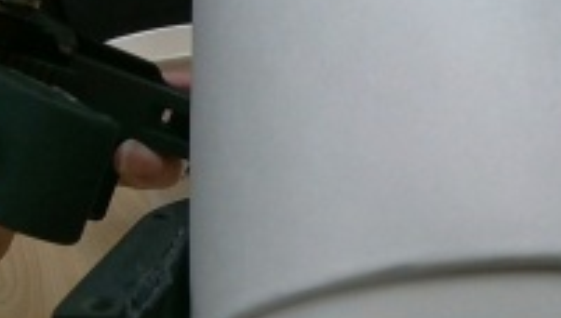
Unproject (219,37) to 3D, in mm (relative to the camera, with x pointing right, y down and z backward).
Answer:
(-7, -15, -78)

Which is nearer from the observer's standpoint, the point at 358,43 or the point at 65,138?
the point at 358,43

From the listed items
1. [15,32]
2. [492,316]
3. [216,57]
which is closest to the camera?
[492,316]

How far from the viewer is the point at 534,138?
5.8 cm

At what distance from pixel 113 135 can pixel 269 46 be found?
0.151 ft

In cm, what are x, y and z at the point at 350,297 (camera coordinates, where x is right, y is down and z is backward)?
(0.7, 1.3, -5.7)

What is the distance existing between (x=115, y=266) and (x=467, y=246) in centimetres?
4.6

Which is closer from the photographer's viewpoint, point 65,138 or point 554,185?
point 554,185

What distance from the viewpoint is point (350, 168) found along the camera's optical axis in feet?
0.200

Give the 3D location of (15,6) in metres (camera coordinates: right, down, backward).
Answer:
(-0.072, -0.042, -0.183)

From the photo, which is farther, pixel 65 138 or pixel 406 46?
pixel 65 138

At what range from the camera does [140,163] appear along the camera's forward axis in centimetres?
20.4

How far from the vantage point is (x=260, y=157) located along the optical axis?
0.068 metres

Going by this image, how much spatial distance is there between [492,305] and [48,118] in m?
0.078

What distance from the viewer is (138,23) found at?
1.224 metres

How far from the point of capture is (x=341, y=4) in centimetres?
6.7

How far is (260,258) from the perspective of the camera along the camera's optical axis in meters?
0.063

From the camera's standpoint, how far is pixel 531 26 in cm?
6.3

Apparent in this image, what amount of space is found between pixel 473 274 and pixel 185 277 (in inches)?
1.60

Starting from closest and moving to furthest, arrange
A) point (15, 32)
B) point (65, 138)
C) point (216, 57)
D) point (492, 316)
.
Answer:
1. point (492, 316)
2. point (216, 57)
3. point (65, 138)
4. point (15, 32)

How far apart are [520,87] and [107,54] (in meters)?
0.177

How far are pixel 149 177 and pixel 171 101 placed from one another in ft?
0.084

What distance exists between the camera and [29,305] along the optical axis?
326 millimetres
